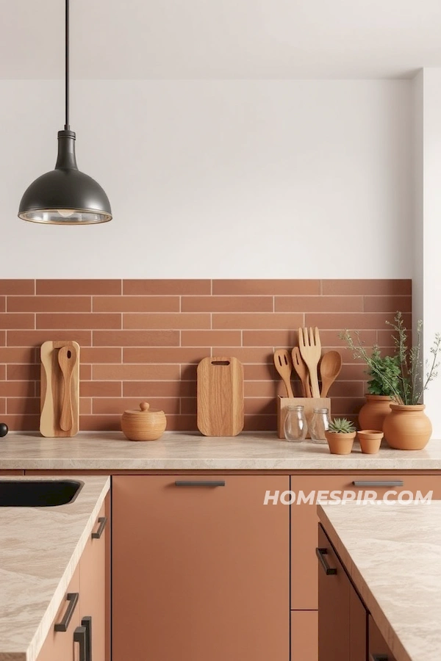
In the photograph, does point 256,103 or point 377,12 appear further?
point 256,103

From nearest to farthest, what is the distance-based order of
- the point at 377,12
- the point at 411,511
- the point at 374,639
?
the point at 374,639
the point at 411,511
the point at 377,12

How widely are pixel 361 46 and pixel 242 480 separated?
197 cm

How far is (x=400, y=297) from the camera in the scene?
3217mm

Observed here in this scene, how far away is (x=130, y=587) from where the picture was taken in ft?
8.25

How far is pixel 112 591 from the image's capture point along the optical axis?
8.24 ft

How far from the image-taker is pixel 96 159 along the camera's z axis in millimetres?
3189

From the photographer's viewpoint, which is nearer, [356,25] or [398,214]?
[356,25]

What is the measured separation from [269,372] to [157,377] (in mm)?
563

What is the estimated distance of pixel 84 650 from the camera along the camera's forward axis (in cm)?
161

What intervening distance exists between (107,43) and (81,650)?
239cm

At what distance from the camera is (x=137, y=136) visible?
126 inches

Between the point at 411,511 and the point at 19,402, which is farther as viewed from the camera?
the point at 19,402

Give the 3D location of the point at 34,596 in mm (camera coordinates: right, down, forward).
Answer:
(-360, 513, 1226)

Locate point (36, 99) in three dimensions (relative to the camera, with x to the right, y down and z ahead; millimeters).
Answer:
(-927, -1163, 3191)

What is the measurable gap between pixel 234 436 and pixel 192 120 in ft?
5.24

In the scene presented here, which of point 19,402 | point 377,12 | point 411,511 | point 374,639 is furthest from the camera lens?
point 19,402

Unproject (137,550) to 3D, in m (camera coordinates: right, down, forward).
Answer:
(-0.33, 0.87, 2.52)

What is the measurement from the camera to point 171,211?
3195 mm

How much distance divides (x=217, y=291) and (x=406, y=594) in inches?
84.3

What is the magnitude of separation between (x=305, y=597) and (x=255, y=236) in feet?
5.54

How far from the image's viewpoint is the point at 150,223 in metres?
3.19

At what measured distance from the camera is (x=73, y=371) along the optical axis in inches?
122
